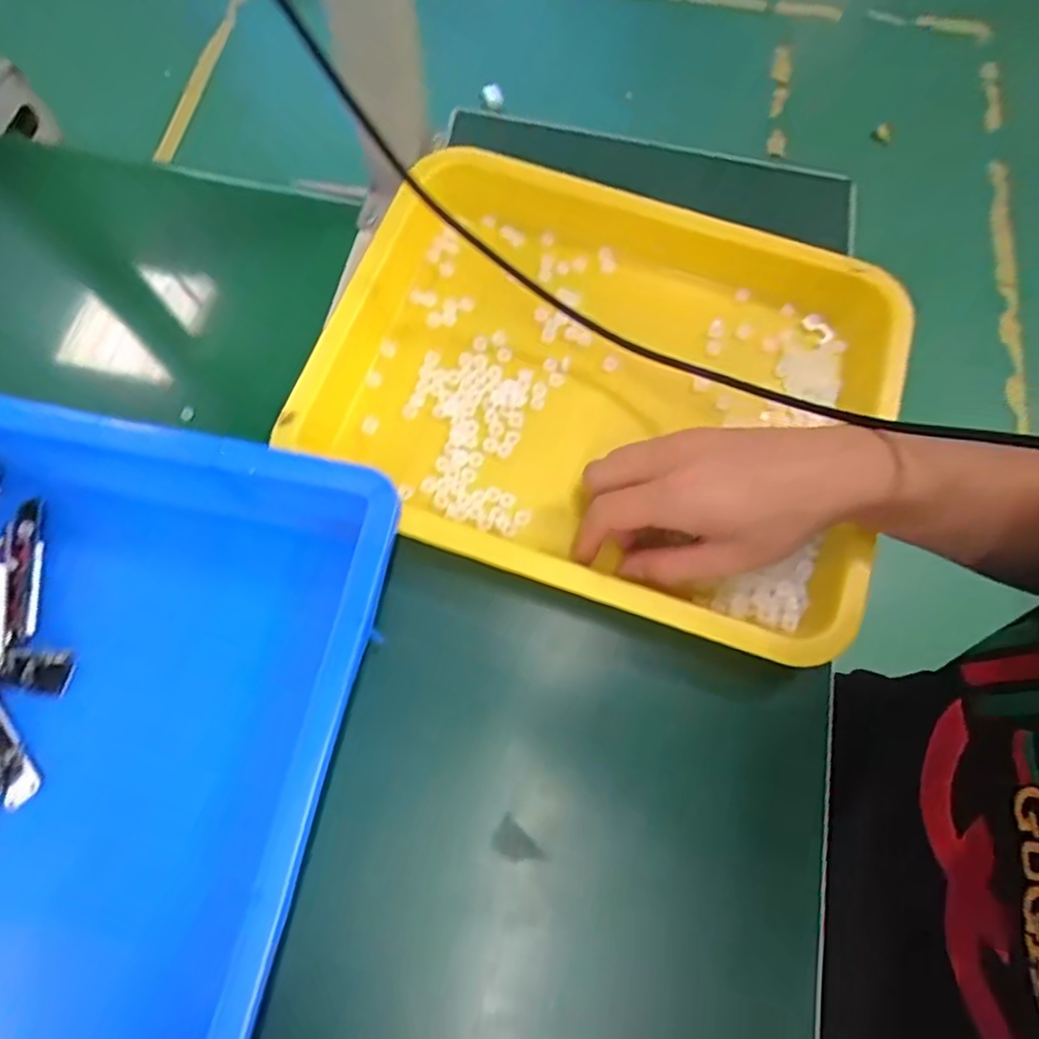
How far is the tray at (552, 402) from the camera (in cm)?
38.9
